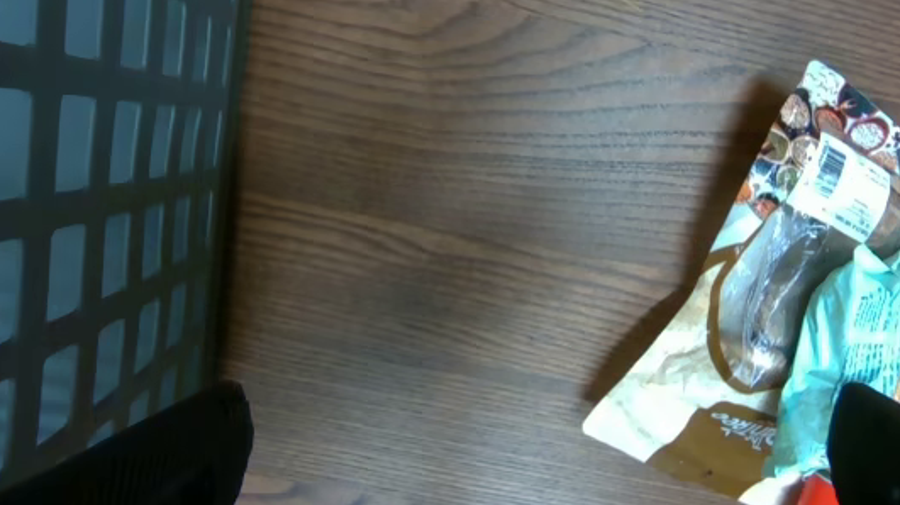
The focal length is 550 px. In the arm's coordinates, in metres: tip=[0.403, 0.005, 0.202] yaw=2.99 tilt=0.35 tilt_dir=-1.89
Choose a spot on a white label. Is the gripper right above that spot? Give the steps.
White label: pixel (841, 190)
Going straight down, the gripper lands at: (508, 237)
Offset right in the picture: about 0.162 m
Offset up in the picture: about 0.030 m
Picture right, in the arm's axes = (cos(yaw), sin(yaw)) = (cos(2.99), sin(2.99)) = (-0.989, 0.151)
Picture up, in the arm's axes = (-sin(yaw), cos(yaw)) = (-0.151, -0.989)
Move = offset right * picture right + offset up * picture up = 0.162 * (-0.989, 0.151) + 0.030 * (-0.151, -0.989) = (-0.165, -0.005) m
New position = tip + move = (0.403, 0.005) + (-0.165, -0.005) = (0.238, 0.000) m
Distance to move = sqrt((-0.165)^2 + (-0.005)^2) = 0.165 m
Lined up (within 0.02 m)? 0.165 >= 0.02, so no
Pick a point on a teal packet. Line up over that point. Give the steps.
Teal packet: pixel (863, 302)
Going straight down, the gripper lands at: (508, 237)
Offset right in the picture: about 0.170 m
Offset up in the picture: about -0.024 m
Picture right, in the arm's axes = (cos(yaw), sin(yaw)) = (cos(2.99), sin(2.99)) = (-0.989, 0.151)
Picture up, in the arm's axes = (-sin(yaw), cos(yaw)) = (-0.151, -0.989)
Move = offset right * picture right + offset up * picture up = 0.170 * (-0.989, 0.151) + (-0.024) * (-0.151, -0.989) = (-0.165, 0.049) m
New position = tip + move = (0.403, 0.005) + (-0.165, 0.049) = (0.238, 0.054) m
Distance to move = sqrt((-0.165)^2 + 0.049^2) = 0.172 m
Lined up before moving (within 0.02 m)? 0.172 >= 0.02, so no
